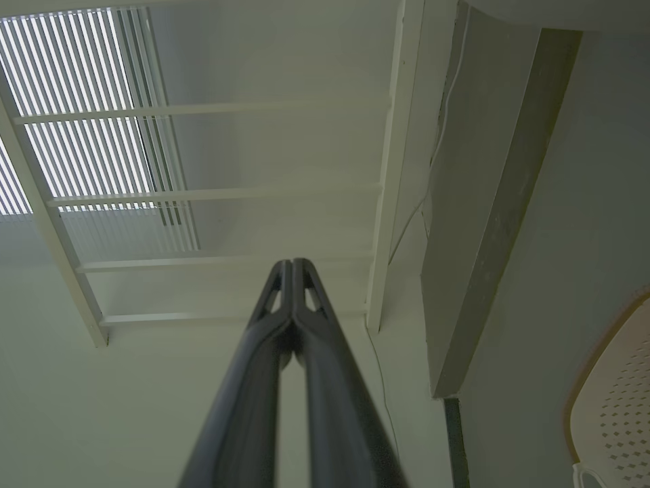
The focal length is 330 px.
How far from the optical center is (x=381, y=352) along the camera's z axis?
3.457 ft

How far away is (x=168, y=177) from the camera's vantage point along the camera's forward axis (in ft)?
2.596

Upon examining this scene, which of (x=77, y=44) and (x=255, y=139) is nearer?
(x=77, y=44)

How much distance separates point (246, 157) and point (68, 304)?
2.455 ft

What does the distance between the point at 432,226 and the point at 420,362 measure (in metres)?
0.436

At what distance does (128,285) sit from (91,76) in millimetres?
597

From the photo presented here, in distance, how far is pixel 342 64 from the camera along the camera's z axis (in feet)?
2.414

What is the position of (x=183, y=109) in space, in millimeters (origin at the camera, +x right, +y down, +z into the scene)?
(-310, -298, 694)

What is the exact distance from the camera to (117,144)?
71.5 centimetres

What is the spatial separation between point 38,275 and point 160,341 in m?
0.491

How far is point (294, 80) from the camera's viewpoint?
733 millimetres

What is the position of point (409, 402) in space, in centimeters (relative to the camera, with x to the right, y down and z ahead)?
(24.7, 47.2, 101.6)

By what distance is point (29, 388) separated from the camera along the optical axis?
33.45 inches

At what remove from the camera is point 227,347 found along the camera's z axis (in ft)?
3.193

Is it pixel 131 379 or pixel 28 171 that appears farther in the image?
pixel 131 379

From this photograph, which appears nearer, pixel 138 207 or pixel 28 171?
pixel 28 171

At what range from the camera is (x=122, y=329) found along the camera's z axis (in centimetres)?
94.5

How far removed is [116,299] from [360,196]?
79.4 cm

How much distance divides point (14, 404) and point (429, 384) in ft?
4.000

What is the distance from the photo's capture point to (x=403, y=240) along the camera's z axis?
3.514ft

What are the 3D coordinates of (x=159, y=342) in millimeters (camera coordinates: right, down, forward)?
(-501, 301, 949)
